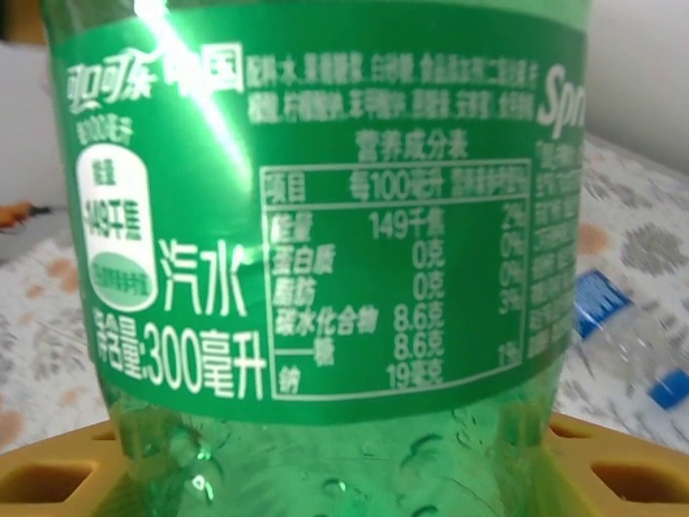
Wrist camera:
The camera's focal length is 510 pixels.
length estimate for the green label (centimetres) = 6.6
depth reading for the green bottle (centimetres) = 5.3
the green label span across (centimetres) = 4.5
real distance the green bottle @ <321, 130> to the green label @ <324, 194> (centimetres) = 0.7
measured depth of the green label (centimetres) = 5.4
